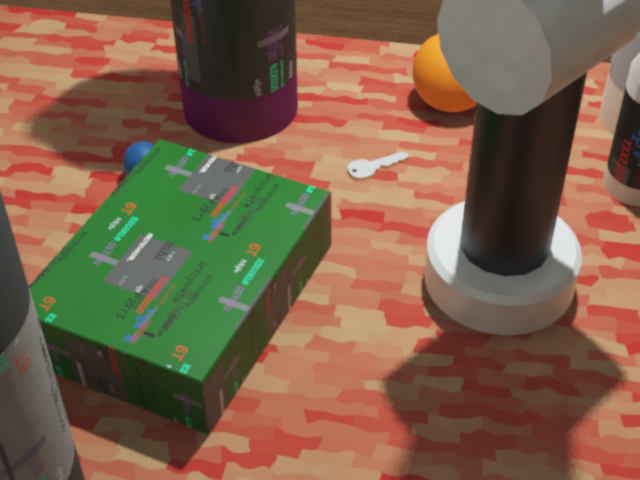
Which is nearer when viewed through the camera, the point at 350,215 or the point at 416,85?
the point at 350,215

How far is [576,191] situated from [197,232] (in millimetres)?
274

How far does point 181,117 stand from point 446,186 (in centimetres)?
21.0

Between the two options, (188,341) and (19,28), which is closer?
(188,341)

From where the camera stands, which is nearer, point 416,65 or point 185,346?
point 185,346

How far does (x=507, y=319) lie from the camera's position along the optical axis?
639 mm

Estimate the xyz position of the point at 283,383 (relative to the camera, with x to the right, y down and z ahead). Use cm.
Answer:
(-2.2, 8.5, 62.8)

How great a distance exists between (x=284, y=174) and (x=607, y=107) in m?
0.245

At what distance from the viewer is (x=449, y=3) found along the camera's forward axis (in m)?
0.533

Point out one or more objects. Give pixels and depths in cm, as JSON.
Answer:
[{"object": "key", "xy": [369, 168], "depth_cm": 76.1}]

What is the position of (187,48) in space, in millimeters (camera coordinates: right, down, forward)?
(-93, -134, 743)

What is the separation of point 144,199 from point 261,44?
143 mm

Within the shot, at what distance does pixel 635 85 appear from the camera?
2.233 ft

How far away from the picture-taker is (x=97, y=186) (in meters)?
0.754

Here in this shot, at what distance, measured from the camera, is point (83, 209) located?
73.7 centimetres

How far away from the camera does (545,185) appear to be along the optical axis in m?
0.593

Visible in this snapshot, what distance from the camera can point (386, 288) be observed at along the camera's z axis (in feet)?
2.238

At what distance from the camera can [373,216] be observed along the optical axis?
730 millimetres
